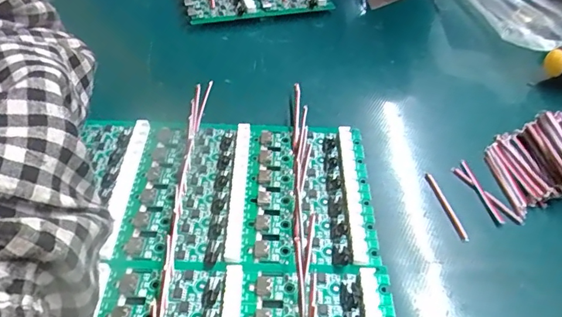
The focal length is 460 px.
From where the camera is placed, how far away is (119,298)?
0.213 meters

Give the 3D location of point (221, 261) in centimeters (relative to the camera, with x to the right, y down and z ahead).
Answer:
(-2.9, 5.0, 22.5)

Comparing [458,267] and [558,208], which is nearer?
[458,267]

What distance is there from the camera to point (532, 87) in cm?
34.2

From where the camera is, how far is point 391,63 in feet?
1.153

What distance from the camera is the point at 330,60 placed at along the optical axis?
359 millimetres

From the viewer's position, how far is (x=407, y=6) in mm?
402

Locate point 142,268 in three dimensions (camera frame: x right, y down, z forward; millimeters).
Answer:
(-67, 53, 223)

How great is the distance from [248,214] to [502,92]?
0.239 metres

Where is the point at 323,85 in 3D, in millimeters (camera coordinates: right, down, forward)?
(31, -53, 333)

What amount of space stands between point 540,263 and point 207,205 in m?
0.175

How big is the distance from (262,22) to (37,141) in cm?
25.7

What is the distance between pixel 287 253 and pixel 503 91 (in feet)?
0.783

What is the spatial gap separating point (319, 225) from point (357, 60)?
0.167 m

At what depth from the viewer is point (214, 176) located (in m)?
0.265

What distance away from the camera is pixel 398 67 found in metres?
0.348

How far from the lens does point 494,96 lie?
0.365 meters

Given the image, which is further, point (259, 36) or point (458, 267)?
point (259, 36)

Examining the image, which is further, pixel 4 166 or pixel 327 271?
pixel 327 271

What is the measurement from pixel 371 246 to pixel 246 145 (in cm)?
9.7

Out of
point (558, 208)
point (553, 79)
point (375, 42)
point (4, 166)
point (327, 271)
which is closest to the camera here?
point (4, 166)

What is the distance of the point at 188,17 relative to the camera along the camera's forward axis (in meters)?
0.387

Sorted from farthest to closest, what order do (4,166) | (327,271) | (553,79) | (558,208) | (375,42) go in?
(375,42) > (553,79) > (558,208) > (327,271) > (4,166)
